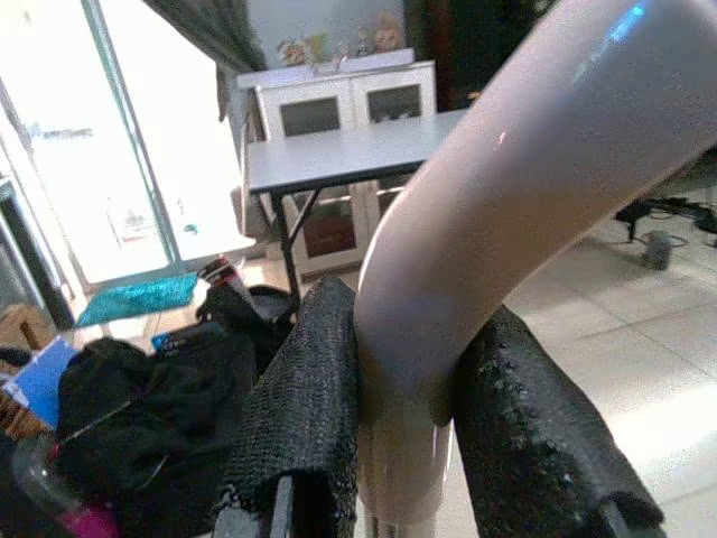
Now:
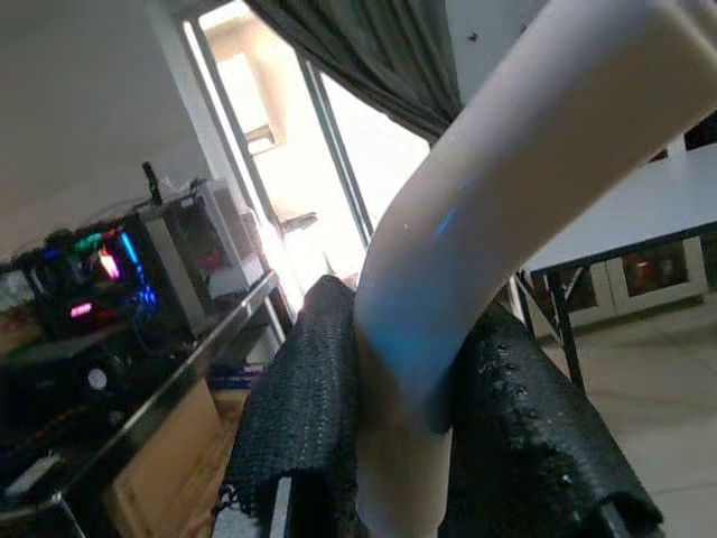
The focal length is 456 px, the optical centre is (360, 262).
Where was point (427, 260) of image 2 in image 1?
moved
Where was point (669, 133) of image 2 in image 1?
on the gripper
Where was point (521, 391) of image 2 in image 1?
on the gripper
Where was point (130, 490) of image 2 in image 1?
out of view
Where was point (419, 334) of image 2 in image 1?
moved
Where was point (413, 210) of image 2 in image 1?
moved
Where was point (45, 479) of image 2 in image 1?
out of view
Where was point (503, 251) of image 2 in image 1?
on the gripper
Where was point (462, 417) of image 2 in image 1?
on the gripper
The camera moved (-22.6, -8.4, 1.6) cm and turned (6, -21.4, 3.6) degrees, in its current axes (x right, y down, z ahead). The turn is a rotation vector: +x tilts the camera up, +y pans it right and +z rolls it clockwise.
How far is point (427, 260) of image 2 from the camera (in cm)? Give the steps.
Same point in image 1: it moved, so can't triangulate
Depth by eye ~ 6.5 cm
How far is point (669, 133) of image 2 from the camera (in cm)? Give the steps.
Same point in image 1: it moves with the camera, so can't triangulate
Depth by eye ~ 6.0 cm
